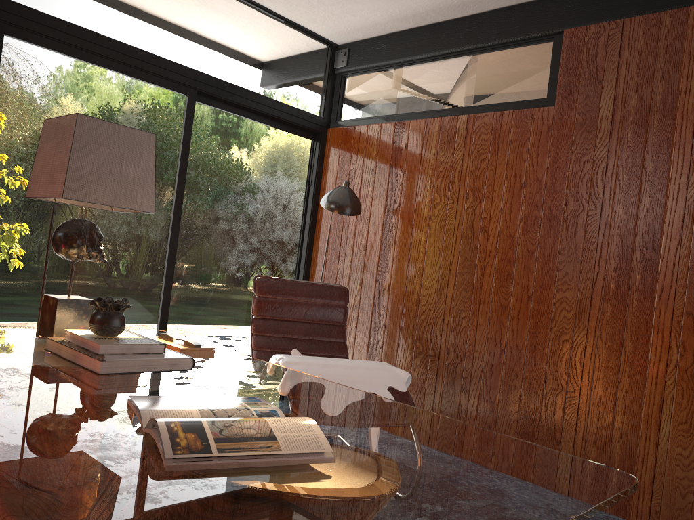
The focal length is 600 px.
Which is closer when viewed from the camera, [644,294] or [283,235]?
[644,294]

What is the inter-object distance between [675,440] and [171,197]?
284cm

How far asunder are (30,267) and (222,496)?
2.51m

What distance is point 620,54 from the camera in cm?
296

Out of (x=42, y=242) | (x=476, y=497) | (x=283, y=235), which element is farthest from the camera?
(x=283, y=235)

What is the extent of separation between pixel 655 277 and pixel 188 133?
2.60 metres

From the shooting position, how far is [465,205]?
348cm

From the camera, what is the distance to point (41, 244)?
2.98m

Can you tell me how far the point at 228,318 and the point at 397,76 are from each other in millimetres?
1937

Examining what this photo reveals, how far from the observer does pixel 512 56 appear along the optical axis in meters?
3.40

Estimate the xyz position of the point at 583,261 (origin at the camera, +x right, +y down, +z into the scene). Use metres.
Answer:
(1.17, 0.01, 2.99)

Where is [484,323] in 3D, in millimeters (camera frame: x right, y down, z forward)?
(759, 354, 3326)

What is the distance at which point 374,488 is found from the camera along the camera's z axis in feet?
3.21

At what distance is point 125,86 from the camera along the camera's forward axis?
323 centimetres

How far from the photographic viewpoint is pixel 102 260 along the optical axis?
2081mm

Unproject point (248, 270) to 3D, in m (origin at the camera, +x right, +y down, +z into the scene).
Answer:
(-0.65, 0.07, 3.98)

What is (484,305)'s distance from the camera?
3334 millimetres

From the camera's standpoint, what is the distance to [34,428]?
3.51 feet

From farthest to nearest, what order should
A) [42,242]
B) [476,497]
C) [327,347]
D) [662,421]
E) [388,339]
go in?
[388,339], [327,347], [42,242], [662,421], [476,497]

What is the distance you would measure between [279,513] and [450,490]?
1.06 feet

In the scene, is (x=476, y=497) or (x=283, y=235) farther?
(x=283, y=235)

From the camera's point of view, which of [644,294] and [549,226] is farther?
[549,226]

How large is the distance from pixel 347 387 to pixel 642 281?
173cm
